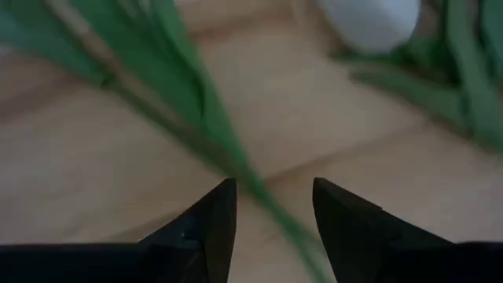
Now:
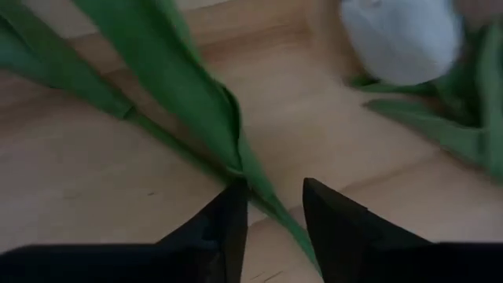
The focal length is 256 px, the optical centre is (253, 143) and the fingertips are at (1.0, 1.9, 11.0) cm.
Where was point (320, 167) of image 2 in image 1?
[307, 137]
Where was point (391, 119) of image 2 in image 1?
[375, 90]
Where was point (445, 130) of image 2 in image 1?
[428, 95]
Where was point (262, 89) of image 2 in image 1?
[251, 67]
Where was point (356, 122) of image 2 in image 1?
[342, 94]
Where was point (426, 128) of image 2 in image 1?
[408, 96]
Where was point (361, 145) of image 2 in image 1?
[348, 114]
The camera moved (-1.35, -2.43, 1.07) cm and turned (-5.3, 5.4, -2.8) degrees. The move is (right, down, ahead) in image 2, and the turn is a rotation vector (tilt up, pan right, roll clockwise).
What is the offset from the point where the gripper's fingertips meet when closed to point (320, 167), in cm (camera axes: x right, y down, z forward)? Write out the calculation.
In image 1: (307, 137)
Lens distortion: small
Corrected for the turn = (307, 137) rotated by (5.3, -5.4, 2.8) degrees = (283, 115)
Parallax in y = 115 - 167 = -52 px
Pixels from centre = 115 - 143 = -28 px
Depth = (focal length × move down - pixels from centre × move ahead) / parallax = (256 × (-2.43) - (-28) × 1.07) / (-52) = (-622.08 - (-29.96)) / (-52) = -592.12 / (-52) = 11.4 cm
Right of the camera = (x - centre x) × depth / focal length = (320 - 253) × 11.4 / 256 = 3.0 cm
Down from the camera = (y - centre y) × depth / focal length = (167 - 143) × 11.4 / 256 = 1.1 cm
From the fingertips = (right, down, depth) - fingertips = (3.0, 1.1, 11.4) - (1.0, 1.9, 11.0) = (2.0, -0.8, 0.4) cm
Between the fingers? maybe
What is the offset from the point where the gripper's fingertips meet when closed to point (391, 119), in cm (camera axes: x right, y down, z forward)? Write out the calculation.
In image 1: (375, 90)
Lens distortion: small
Corrected for the turn = (375, 90) rotated by (5.3, -5.4, 2.8) degrees = (352, 73)
Parallax in y = 73 - 119 = -46 px
Pixels from centre = 73 - 143 = -70 px
Depth = (focal length × move down - pixels from centre × move ahead) / parallax = (256 × (-2.43) - (-70) × 1.07) / (-46) = (-622.08 - (-74.9)) / (-46) = -547.18 / (-46) = 11.9 cm
Right of the camera = (x - centre x) × depth / focal length = (391 - 253) × 11.9 / 256 = 6.4 cm
Down from the camera = (y - centre y) × depth / focal length = (119 - 143) × 11.9 / 256 = -1.1 cm
From the fingertips = (right, down, depth) - fingertips = (6.4, -1.1, 11.9) - (1.0, 1.9, 11.0) = (5.4, -3.0, 0.9) cm
Between the fingers? no
